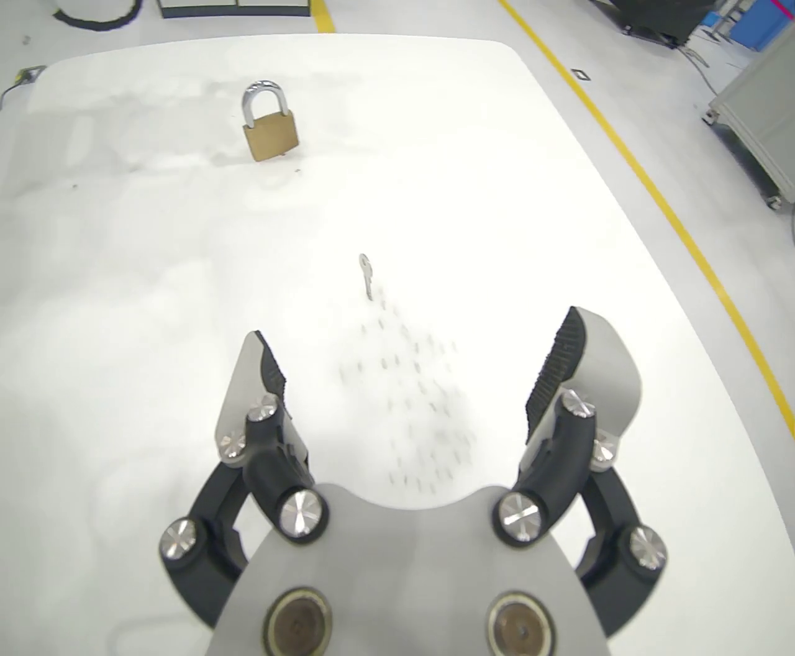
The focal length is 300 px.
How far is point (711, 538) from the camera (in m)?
0.212
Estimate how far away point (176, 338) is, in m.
0.201
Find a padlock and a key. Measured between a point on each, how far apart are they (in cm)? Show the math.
Padlock: at (271, 132), depth ≈ 24.8 cm
Key: at (368, 276), depth ≈ 24.1 cm
Gap in the image plane ≈ 15.6 cm
Depth gap = 24.8 - 24.1 = 0.7 cm
Total distance = √(gap in the image plane² + depth gap²) = √(15.6² + 0.7²) = 15.6 cm
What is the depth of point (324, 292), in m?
0.232
